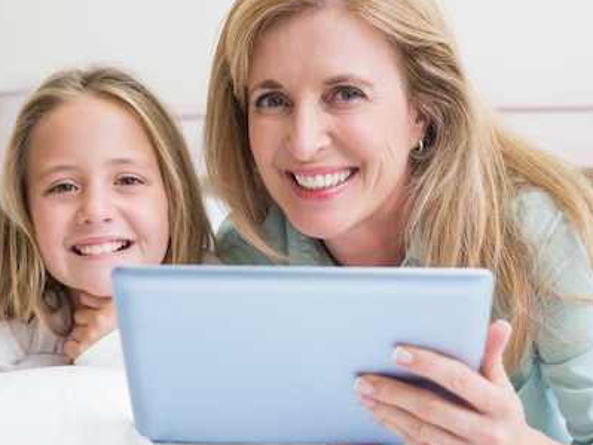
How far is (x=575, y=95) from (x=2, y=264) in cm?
149

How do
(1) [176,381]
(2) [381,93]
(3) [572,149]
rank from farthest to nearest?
(3) [572,149] → (2) [381,93] → (1) [176,381]

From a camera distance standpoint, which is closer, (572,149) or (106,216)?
(106,216)

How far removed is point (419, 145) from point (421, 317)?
503 mm

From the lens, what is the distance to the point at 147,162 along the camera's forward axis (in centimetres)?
137

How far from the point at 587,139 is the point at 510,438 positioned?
1.63 metres

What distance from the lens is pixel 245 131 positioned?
132cm

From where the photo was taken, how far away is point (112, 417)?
979 millimetres

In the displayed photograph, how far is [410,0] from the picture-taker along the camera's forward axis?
1182 mm

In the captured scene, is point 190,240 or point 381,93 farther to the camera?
point 190,240

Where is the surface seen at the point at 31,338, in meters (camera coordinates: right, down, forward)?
(-0.35, 0.16, 1.44)

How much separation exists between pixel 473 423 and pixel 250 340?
0.18 metres

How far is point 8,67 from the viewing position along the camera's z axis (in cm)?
246

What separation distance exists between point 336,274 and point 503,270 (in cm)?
46

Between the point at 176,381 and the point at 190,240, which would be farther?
the point at 190,240

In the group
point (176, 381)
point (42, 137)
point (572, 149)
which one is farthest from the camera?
point (572, 149)

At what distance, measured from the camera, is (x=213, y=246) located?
1.47m

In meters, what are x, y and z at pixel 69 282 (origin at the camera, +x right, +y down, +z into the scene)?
(-0.29, 0.08, 1.36)

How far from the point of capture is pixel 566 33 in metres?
2.48

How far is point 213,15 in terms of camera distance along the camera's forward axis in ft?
8.05

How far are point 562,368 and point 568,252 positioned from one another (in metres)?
0.12

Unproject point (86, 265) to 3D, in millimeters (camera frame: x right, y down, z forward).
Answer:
(-260, 53, 1329)

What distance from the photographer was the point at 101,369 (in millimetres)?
1066
